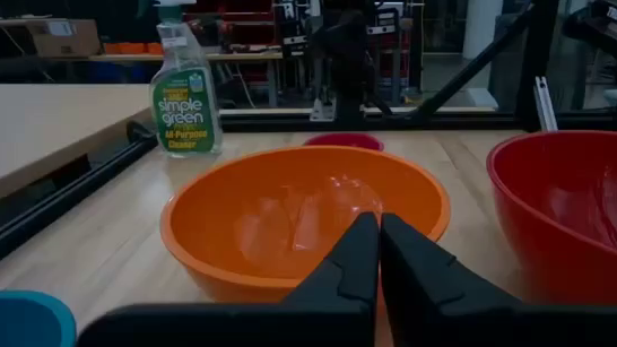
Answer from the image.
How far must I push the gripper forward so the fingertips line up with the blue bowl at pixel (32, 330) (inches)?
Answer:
3.4in
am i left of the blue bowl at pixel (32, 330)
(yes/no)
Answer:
no
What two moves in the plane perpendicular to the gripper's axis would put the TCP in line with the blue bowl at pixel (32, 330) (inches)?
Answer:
left: 8.6in; down: 4.8in
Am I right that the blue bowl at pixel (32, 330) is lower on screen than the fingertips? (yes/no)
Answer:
yes
